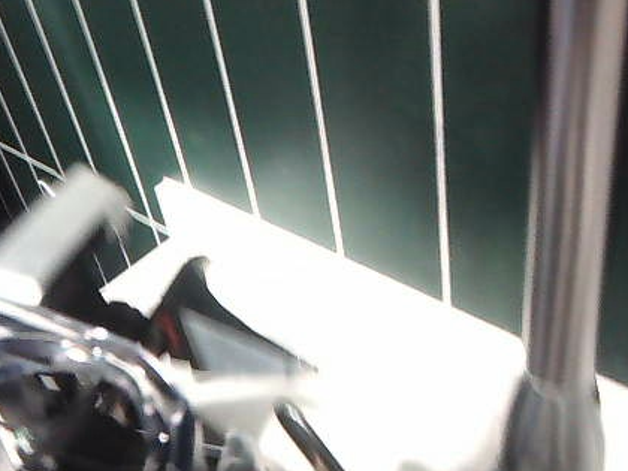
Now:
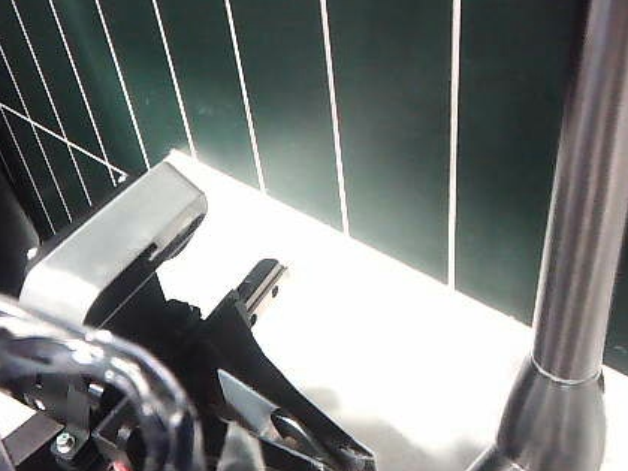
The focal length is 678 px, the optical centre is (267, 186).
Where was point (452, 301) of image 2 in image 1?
[449, 319]
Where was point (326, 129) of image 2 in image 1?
[316, 152]
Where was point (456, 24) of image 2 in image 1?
[436, 42]
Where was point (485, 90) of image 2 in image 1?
[468, 105]
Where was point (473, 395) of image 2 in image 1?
[475, 415]
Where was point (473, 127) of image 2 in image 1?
[458, 143]
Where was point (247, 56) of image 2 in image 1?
[235, 81]
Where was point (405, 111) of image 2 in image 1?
[392, 130]
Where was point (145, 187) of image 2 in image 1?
moved
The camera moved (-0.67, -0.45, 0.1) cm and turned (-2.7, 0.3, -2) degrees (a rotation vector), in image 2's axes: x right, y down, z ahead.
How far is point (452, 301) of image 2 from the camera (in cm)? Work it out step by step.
Same point in image 1: (449, 319)
Lens distortion: small
Corrected for the turn = (449, 319) rotated by (2.7, -0.3, 2) degrees = (440, 292)
Parallax in x = 440 - 452 = -12 px
Pixels from centre = 440 - 267 = 173 px
Depth = (focal length × move right - pixels from centre × move ahead) / parallax = (678 × (-0.67) - 173 × 0.1) / (-12) = (-454.26 - 17.3) / (-12) = -471.56 / (-12) = 39.3 cm
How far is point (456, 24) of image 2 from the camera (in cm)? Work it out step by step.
Same point in image 1: (436, 42)
Lens distortion: small
Corrected for the turn = (436, 42) rotated by (2.7, -0.3, 2) degrees = (440, 14)
Parallax in x = 440 - 456 = -16 px
Pixels from centre = 440 - 267 = 173 px
Depth = (focal length × move right - pixels from centre × move ahead) / parallax = (678 × (-0.67) - 173 × 0.1) / (-16) = (-454.26 - 17.3) / (-16) = -471.56 / (-16) = 29.5 cm
